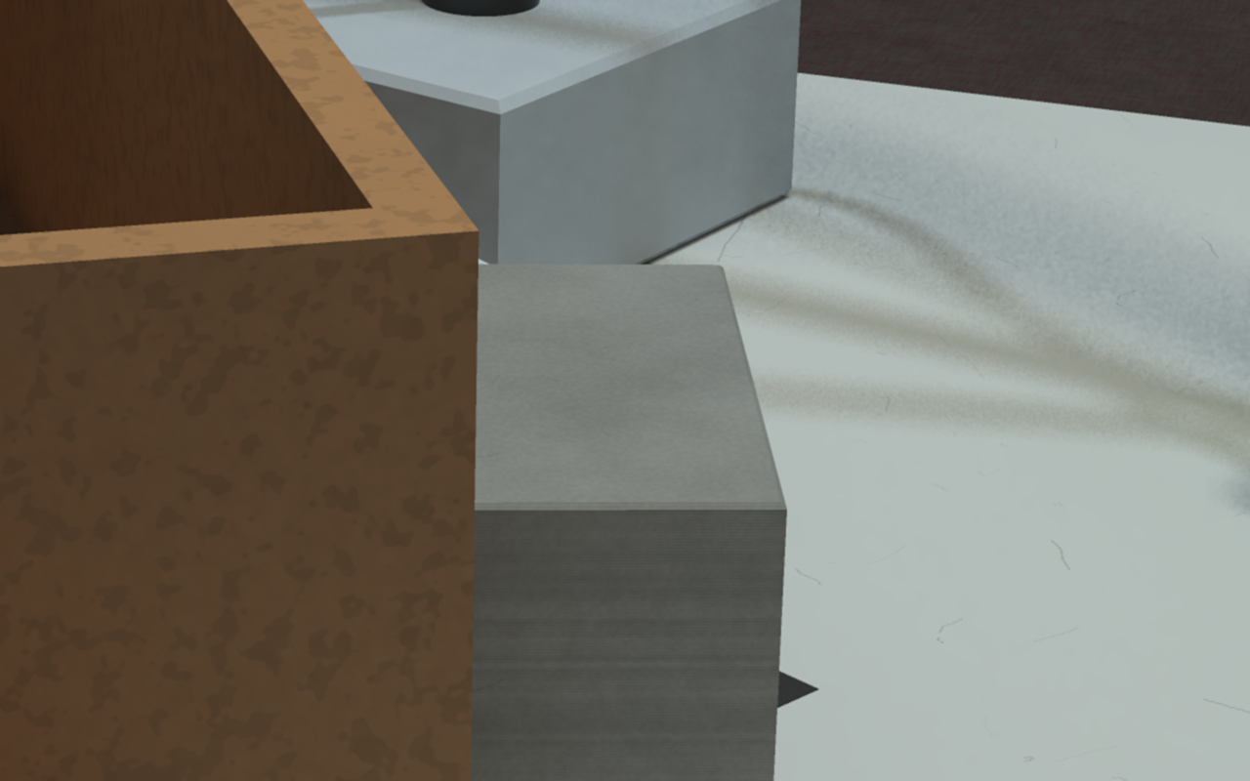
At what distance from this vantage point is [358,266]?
0.474m

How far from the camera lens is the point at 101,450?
18.62 inches

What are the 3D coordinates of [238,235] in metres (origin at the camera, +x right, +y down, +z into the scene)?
(-0.048, -0.019, 0.473)

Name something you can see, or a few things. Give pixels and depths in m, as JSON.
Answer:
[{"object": "box", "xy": [621, 531], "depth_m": 0.539}]

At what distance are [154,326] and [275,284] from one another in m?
0.016

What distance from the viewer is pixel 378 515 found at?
1.599 ft

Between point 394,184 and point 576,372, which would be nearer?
point 394,184

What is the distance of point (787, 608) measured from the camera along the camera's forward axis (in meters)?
0.657

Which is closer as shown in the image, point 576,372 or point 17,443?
point 17,443

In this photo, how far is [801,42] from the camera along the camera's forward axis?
397.4cm

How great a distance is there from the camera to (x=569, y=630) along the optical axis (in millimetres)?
544

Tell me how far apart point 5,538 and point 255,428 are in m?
0.034

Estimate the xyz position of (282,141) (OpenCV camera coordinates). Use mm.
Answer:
(-48, -35, 535)

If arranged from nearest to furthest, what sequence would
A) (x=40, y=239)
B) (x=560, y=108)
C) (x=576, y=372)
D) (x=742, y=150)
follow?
(x=40, y=239), (x=576, y=372), (x=560, y=108), (x=742, y=150)

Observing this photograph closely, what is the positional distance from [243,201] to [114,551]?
0.329 feet

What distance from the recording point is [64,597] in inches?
18.86

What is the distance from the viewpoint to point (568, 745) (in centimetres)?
55.1

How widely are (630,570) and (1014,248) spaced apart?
0.996 feet
